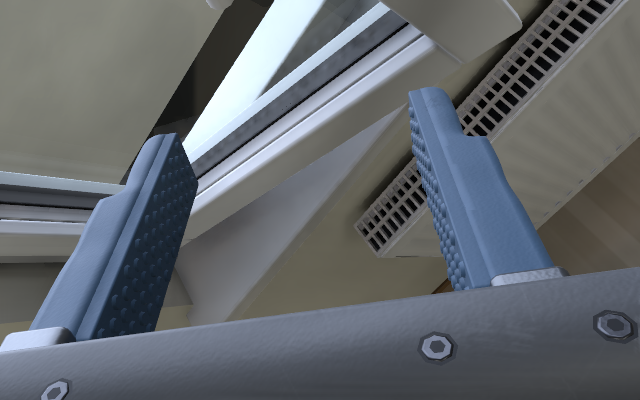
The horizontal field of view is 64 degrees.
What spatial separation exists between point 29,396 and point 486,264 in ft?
0.236

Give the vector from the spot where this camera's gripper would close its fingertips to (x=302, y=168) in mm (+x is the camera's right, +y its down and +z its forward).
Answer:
(-14, -19, 446)

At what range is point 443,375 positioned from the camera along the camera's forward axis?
0.194 feet

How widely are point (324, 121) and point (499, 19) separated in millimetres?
185

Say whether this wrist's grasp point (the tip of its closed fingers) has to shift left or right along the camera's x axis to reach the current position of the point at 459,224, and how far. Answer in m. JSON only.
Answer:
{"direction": "right", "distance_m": 0.034}

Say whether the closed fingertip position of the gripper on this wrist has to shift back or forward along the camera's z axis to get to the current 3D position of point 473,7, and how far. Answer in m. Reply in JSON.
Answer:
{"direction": "forward", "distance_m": 0.251}

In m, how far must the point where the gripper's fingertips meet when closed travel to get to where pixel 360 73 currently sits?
0.355

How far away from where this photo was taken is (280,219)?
26.50 inches

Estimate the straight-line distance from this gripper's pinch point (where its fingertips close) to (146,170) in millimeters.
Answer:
44

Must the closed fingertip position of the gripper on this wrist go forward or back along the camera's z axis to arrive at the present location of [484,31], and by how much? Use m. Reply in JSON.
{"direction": "forward", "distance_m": 0.289}

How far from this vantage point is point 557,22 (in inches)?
25.09

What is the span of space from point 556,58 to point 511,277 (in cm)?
64.3

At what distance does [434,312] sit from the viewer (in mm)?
66

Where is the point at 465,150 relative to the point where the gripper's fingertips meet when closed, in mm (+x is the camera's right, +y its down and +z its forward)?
(40, 7, -39)

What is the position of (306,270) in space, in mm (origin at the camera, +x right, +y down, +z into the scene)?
(-24, 125, 900)

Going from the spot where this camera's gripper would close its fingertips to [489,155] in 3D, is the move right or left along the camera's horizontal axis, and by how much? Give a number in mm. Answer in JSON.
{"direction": "right", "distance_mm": 44}

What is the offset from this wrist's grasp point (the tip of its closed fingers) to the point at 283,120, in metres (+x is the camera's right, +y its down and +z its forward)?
(-0.032, -0.068, 0.394)

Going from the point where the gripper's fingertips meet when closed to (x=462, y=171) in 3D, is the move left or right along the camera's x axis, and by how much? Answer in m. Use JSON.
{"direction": "right", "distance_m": 0.037}

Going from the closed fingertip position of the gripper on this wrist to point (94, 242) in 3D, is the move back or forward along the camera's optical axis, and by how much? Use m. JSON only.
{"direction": "back", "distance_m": 0.039}

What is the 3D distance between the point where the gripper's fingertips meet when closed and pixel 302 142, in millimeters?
385
